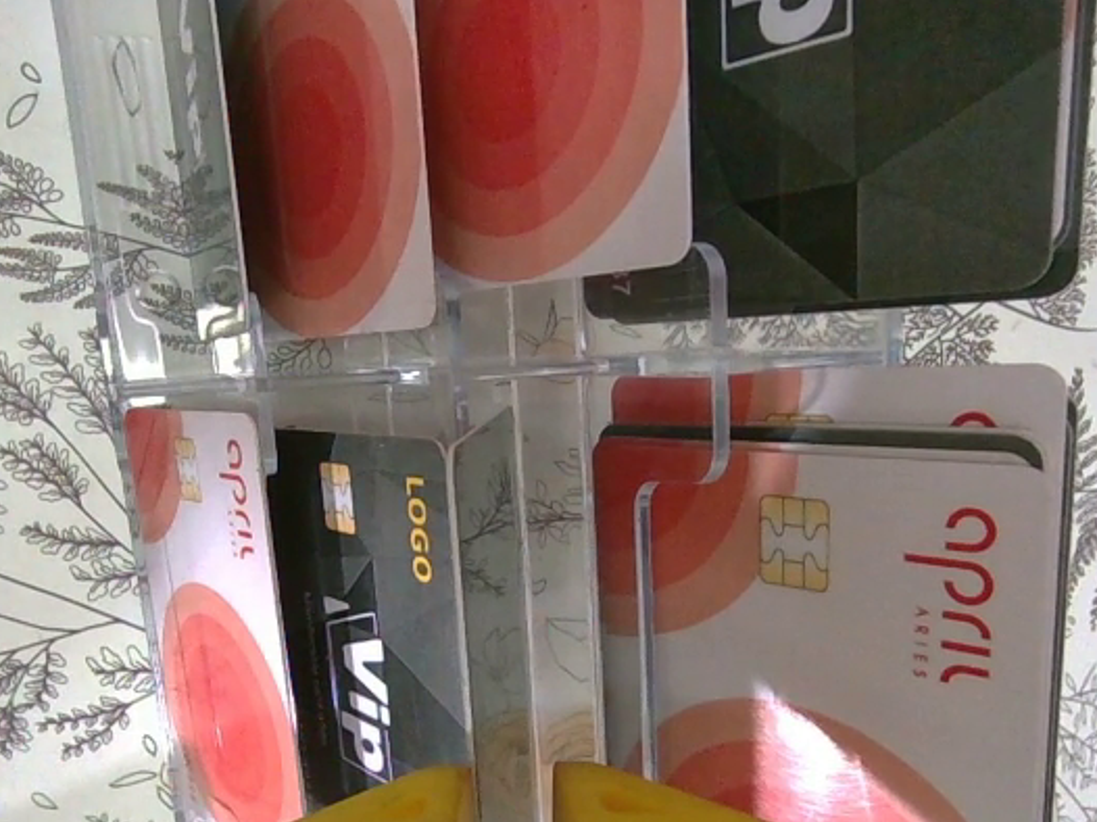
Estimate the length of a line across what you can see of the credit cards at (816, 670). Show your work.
Real span ≈ 5.5 cm
Edge pixels: (604, 663), (1058, 680)
Apparent span = √((1058 − 604)² + (680 − 663)²) = 454 px
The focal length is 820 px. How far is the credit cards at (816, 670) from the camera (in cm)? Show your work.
Distance from the camera = focal length × real span ÷ apparent span = 820 × 5.5 ÷ 454 = 9.9 cm
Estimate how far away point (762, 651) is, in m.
0.10
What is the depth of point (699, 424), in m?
0.10
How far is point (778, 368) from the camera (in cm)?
9.8
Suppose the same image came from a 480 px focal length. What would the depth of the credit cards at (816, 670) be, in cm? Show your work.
Distance from the camera = focal length × real span ÷ apparent span = 480 × 5.5 ÷ 454 = 5.8 cm
